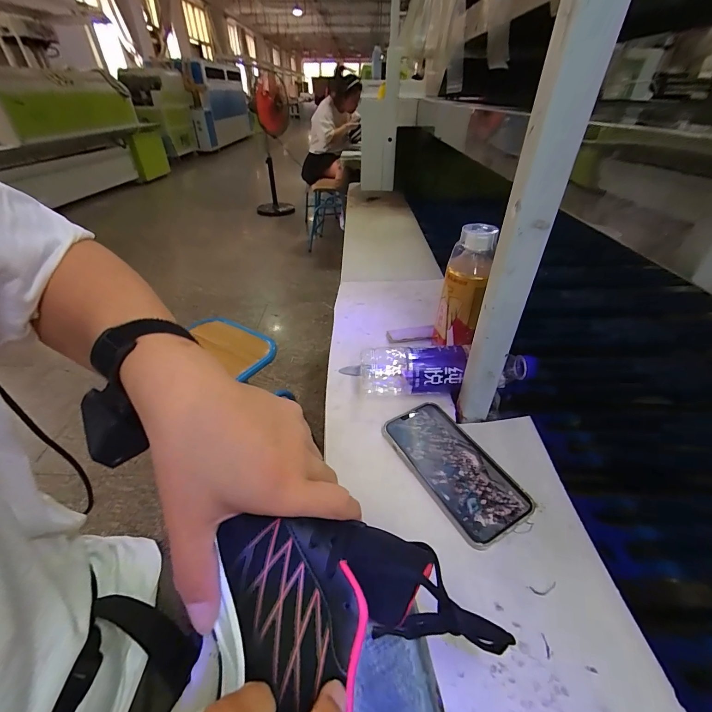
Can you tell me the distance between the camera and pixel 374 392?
0.463 metres

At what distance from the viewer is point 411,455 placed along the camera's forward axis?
0.381 m

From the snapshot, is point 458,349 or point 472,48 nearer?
point 458,349

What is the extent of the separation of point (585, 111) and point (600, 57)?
0.094ft

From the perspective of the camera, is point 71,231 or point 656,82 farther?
point 656,82

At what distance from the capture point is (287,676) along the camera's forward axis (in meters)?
0.179

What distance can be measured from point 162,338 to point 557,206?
1.022ft

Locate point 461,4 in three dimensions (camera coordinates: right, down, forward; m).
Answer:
(0.345, -1.144, 1.115)

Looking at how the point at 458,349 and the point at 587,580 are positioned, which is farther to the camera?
the point at 458,349

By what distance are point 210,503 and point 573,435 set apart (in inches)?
20.06

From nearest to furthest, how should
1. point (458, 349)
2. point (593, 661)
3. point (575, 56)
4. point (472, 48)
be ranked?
point (575, 56) → point (593, 661) → point (458, 349) → point (472, 48)

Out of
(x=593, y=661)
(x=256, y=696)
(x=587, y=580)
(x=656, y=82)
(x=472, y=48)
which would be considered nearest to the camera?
(x=256, y=696)

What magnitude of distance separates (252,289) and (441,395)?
84.18 inches

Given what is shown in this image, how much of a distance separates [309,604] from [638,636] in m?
0.260

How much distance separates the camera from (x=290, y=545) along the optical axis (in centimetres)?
21.5

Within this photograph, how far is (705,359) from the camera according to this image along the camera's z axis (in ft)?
2.152

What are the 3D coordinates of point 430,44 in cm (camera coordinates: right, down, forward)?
(24.5, -102.2, 112.4)

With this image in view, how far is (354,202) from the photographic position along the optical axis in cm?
132.5

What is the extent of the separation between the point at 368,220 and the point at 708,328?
95.0 cm

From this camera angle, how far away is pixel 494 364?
0.368 m

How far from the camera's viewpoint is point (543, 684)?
24.3 cm

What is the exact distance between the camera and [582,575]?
11.58 inches

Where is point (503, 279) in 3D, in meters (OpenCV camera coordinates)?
(0.138, -0.072, 0.319)
